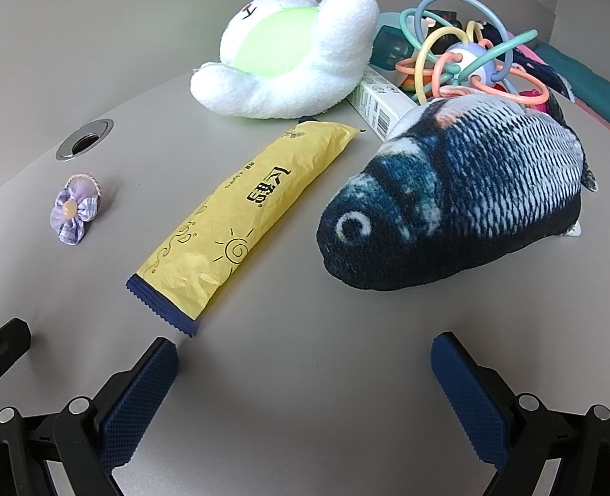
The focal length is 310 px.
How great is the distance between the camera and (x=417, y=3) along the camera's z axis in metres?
0.441

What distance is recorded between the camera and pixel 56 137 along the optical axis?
0.720ft

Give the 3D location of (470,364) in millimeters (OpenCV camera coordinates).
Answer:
(54, 38, 85)

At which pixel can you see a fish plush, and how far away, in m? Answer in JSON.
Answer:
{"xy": [459, 196], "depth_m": 0.097}

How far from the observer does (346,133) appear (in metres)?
0.179

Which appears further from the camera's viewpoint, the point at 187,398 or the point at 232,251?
the point at 232,251

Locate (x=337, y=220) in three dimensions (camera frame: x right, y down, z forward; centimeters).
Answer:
(1.2, -1.0, 11.1)

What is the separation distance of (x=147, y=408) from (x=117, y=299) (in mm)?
69

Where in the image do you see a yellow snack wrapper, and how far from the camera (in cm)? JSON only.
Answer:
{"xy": [244, 216], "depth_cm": 14.0}

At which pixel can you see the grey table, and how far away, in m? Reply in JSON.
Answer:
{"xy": [304, 391], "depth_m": 0.108}

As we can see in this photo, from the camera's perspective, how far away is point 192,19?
249 mm

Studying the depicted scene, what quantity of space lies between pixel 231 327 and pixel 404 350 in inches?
2.86

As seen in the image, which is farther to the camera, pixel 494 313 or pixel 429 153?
pixel 494 313

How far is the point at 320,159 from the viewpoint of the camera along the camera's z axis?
6.48 inches

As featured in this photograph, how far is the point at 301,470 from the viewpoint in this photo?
8.9cm

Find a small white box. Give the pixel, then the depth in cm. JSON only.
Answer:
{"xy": [379, 106], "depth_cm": 18.9}

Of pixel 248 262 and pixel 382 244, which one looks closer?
pixel 382 244

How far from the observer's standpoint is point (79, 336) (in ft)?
0.385

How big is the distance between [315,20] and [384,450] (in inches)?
8.47

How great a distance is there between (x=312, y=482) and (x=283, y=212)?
121mm

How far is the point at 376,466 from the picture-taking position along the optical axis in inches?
3.52

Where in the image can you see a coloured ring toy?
[464,56]
